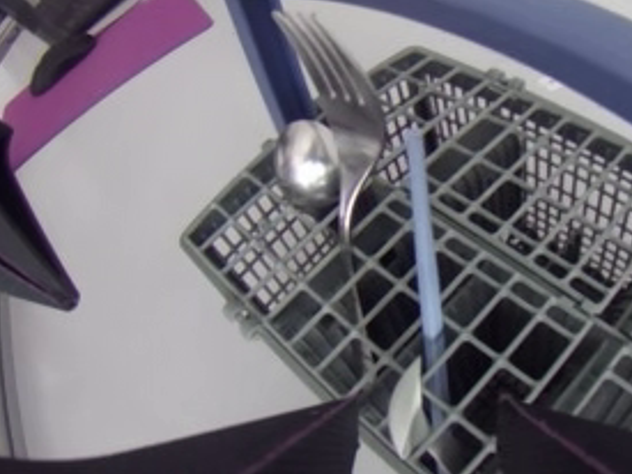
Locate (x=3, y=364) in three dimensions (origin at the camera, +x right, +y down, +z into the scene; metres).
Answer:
(-0.277, 0.100, 0.386)

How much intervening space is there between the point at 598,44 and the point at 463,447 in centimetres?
11.5

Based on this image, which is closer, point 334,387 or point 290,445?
point 290,445

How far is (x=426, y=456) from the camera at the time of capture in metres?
0.140

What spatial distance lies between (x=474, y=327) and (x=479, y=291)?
0.052 ft

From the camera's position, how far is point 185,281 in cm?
37.6

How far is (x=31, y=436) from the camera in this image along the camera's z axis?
0.351 meters

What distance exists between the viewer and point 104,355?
0.366 m

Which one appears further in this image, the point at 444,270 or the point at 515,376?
the point at 444,270

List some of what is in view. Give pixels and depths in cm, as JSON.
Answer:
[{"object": "blue-handled utensil", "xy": [424, 263], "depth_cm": 14.3}, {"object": "fork", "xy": [322, 72], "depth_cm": 14.8}, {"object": "spoon", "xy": [309, 157], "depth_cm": 19.4}]

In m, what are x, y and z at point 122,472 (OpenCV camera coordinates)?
(-0.029, 0.032, 0.066)

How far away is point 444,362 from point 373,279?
41 mm

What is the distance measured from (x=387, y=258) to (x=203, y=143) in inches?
12.77

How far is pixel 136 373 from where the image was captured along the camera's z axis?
34.6 centimetres

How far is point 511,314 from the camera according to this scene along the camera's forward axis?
15.6cm

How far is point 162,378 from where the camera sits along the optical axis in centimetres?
33.5

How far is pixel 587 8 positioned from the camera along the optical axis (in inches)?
3.09

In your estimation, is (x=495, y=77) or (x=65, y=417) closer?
(x=495, y=77)
